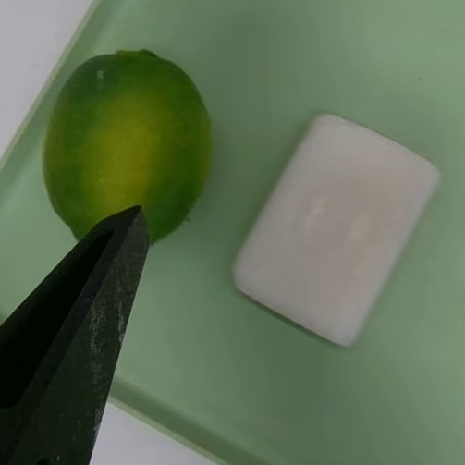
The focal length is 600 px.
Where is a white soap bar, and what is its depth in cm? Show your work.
Pixel: (320, 253)
Opposite edges: (286, 316), (382, 136)
Span in the image = sqrt((382 - 286)^2 + (316 - 136)^2) = 204 px
Physical span: about 8.6 cm
Depth = focal length * physical span / span in the image = 600 * 8.6 / 204 = 25.3 cm
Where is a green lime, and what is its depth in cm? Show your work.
Pixel: (127, 152)
Opposite edges: (46, 142), (210, 148)
Span in the image = sqrt((210 - 46)^2 + (148 - 142)^2) = 164 px
Physical span: about 6.4 cm
Depth = focal length * physical span / span in the image = 600 * 6.4 / 164 = 23.4 cm
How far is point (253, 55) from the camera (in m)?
0.292
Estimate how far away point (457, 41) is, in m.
0.286
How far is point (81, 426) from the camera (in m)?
0.086
